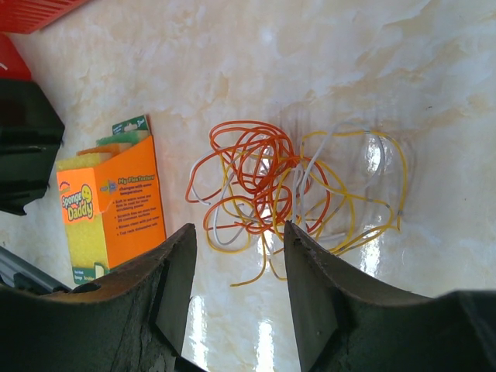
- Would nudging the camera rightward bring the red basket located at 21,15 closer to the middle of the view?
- no
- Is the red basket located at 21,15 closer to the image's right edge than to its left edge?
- no
